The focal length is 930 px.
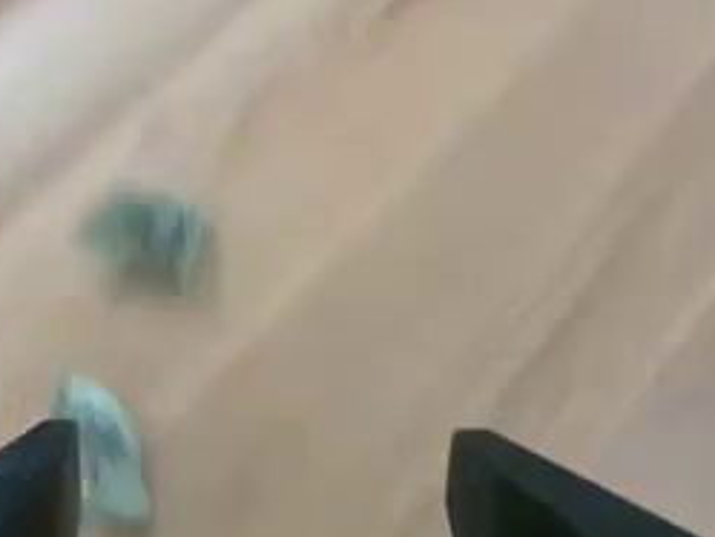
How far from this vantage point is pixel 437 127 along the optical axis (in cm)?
32.3

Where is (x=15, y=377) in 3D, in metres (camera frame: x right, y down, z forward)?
(-0.104, 0.033, 0.269)

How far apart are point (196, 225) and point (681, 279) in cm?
14.9

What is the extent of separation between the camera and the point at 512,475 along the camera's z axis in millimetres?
93

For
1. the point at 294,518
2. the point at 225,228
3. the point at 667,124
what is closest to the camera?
the point at 294,518

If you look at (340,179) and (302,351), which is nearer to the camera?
(302,351)

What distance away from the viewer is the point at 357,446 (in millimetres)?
268

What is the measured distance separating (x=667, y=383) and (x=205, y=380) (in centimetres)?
13.3

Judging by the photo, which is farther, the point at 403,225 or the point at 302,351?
the point at 403,225

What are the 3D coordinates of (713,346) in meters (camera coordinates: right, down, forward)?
(0.101, 0.023, 0.291)

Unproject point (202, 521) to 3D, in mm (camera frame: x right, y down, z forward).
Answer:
(-43, 71, 254)

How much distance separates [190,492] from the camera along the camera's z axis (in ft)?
0.84

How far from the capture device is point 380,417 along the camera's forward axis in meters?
0.27

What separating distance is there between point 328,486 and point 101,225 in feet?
0.37

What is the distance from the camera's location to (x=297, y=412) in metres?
0.27

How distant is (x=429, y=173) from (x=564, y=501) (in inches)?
9.16

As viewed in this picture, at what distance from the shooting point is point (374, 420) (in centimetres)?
27.2

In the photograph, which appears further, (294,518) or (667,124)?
(667,124)

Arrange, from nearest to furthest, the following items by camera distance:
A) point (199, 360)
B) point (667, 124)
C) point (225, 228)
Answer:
point (199, 360)
point (225, 228)
point (667, 124)

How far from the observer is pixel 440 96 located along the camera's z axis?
1.079 feet

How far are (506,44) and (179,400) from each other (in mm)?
171

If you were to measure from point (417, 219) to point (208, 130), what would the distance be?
3.04 inches

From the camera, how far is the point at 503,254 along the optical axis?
0.30 metres
